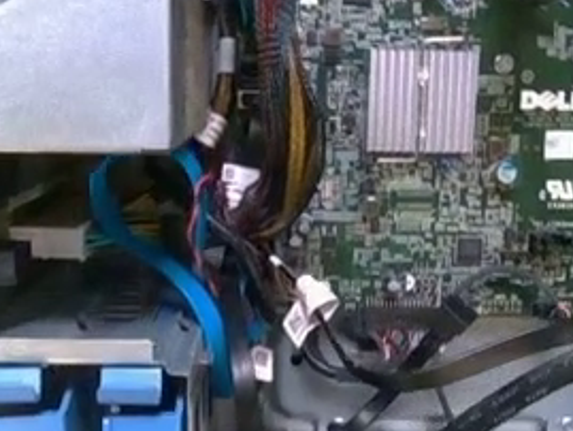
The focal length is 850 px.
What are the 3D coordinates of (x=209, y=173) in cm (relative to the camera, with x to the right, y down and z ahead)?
(-2.4, -1.3, 26.4)

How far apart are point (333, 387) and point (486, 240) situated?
0.308 feet

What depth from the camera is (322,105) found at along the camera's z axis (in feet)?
1.133

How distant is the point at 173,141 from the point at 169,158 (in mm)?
76

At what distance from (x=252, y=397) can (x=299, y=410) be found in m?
0.118

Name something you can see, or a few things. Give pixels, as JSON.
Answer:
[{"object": "blue flat cable", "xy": [184, 263]}]

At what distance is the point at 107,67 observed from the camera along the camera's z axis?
19.9 centimetres

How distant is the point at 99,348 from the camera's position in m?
0.219

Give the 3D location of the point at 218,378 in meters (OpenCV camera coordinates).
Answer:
(-0.021, 0.051, 0.260)

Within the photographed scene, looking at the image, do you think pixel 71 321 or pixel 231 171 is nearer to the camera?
pixel 71 321

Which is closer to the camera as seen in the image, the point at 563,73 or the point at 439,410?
the point at 563,73

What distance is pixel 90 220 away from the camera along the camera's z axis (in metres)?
0.276

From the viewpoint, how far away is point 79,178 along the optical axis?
292mm

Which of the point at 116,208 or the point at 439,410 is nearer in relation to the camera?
the point at 116,208

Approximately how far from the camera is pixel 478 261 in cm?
35.8

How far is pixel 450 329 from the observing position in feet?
1.119

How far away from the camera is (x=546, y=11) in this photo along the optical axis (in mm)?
341

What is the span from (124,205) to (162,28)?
0.101 meters
